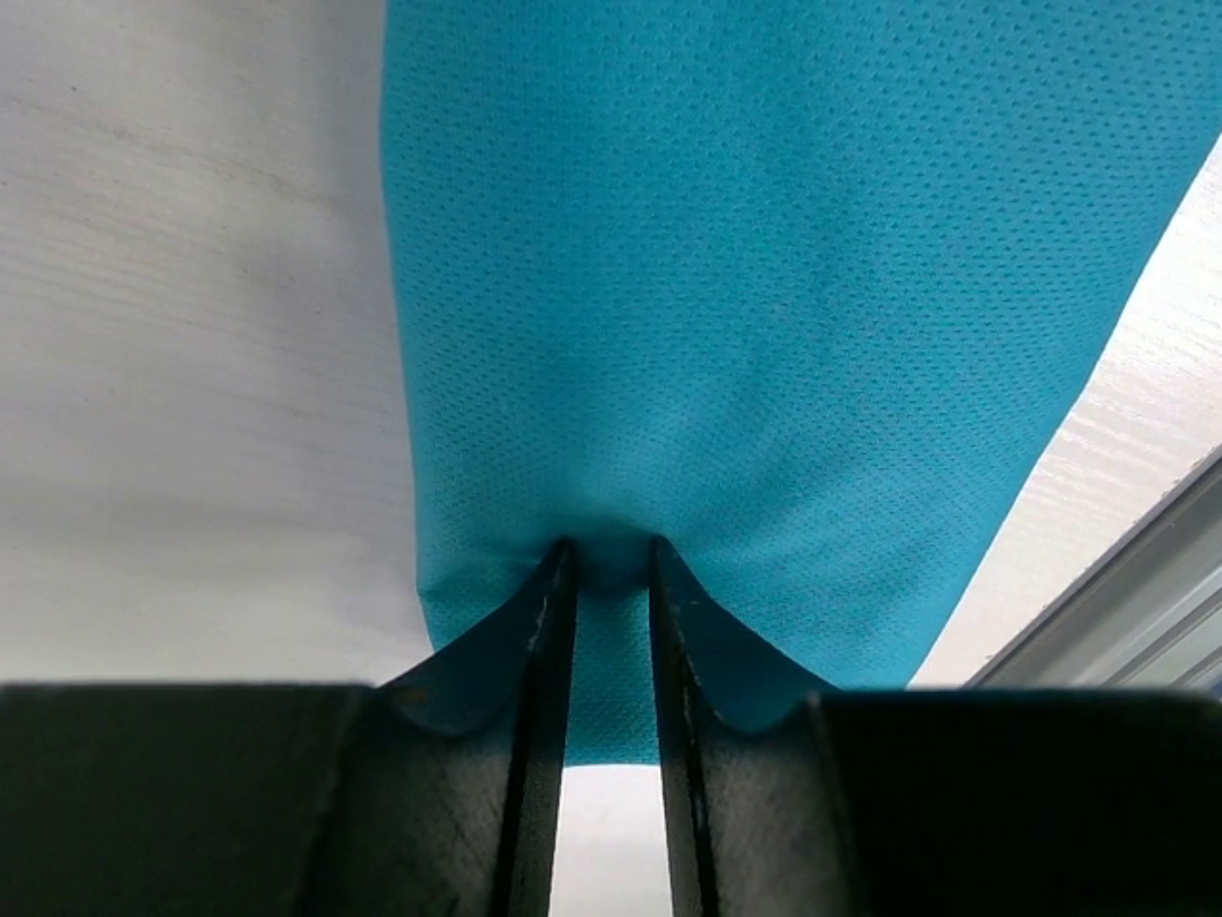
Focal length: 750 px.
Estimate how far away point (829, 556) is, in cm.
15.7
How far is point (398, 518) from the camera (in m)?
0.149
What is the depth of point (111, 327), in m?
0.114
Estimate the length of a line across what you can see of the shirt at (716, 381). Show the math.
Actual span ≈ 12.6 cm
Edges: (407, 381), (1085, 381)
Span in the image = 1085 - 407 = 678 px
